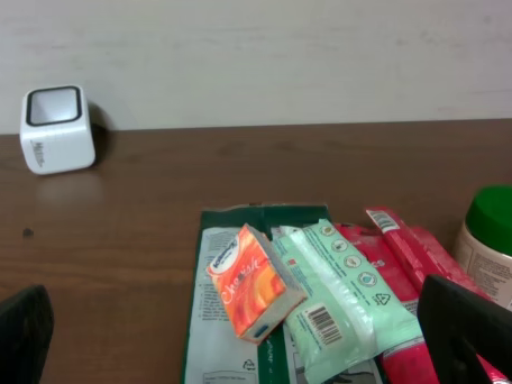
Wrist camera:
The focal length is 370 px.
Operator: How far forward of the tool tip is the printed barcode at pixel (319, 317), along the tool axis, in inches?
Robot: 4.5
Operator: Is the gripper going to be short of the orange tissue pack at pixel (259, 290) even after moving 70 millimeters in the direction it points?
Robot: yes
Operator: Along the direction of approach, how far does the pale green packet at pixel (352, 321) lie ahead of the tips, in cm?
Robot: 10.8
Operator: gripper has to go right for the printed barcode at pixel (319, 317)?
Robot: yes
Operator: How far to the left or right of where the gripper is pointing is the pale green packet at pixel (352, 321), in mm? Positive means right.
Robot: 81
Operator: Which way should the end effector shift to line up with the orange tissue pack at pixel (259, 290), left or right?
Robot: right
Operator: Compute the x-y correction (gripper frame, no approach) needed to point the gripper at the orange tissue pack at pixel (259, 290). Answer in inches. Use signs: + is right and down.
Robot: (0.8, 3.9)
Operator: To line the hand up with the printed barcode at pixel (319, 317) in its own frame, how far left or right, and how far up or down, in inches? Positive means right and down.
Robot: (2.4, 4.5)
